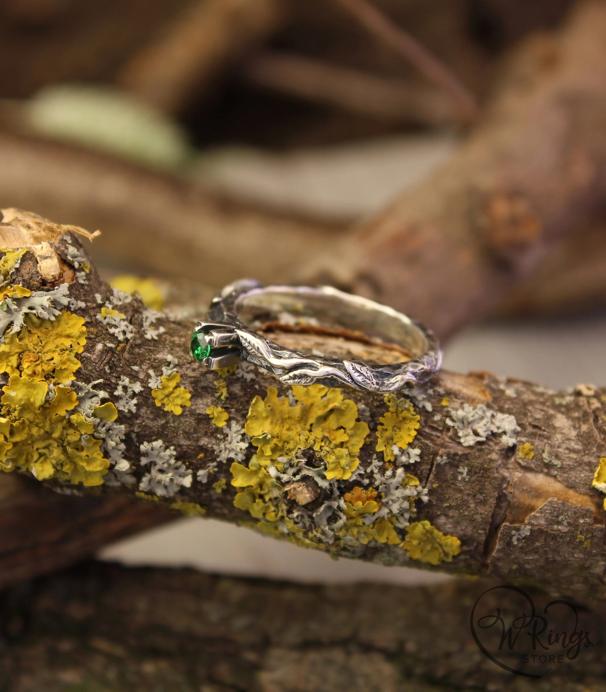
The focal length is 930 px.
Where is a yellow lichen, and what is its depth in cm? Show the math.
Location: (308, 428)
Edges: (247, 416), (365, 439)
Span in pixels = sqrt((365 - 247)**2 + (439 - 416)**2) = 120 px
Real span ~ 1.1 cm
Distance from the camera = focal length * real span / span in pixels = 930 * 1.1 / 120 = 8.5 cm
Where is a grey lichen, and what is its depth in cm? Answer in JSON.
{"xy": [482, 425], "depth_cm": 8.6}
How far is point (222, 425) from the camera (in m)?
0.08
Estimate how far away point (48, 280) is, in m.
0.08
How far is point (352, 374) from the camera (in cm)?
8.1
